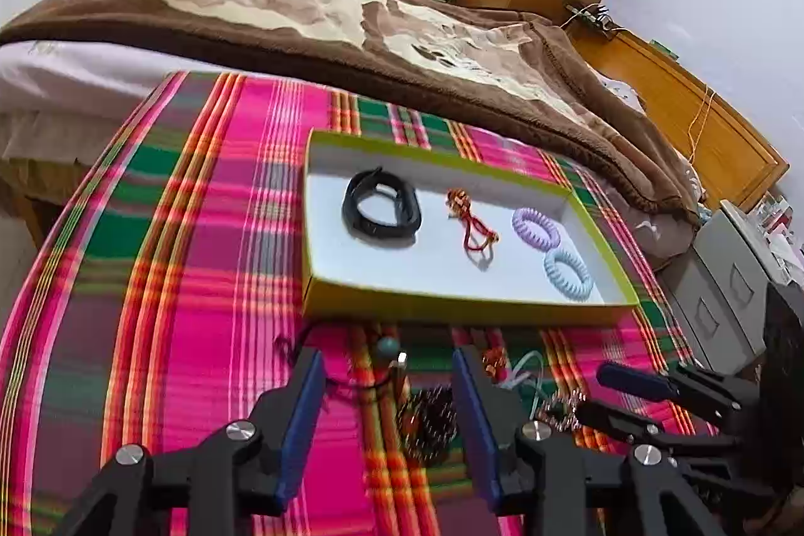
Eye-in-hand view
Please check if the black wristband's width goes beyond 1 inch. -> yes
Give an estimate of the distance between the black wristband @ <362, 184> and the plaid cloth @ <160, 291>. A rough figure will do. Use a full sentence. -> Taking depth into account, the black wristband @ <362, 184> and the plaid cloth @ <160, 291> are 6 inches apart.
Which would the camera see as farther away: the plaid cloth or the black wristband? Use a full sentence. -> Checking the plaid cloth against the black wristband, the farther from the camera turns out to be the black wristband.
